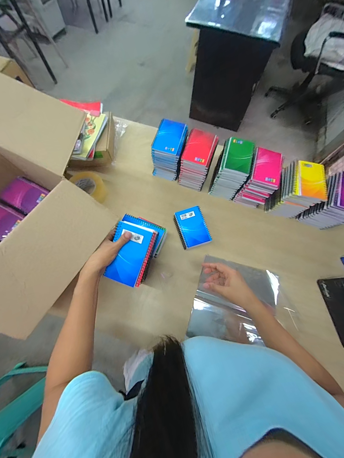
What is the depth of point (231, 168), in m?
0.589
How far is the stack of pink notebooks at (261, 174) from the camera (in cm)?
62.6
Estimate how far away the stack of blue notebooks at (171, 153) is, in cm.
64.7
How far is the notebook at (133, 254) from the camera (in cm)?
39.7
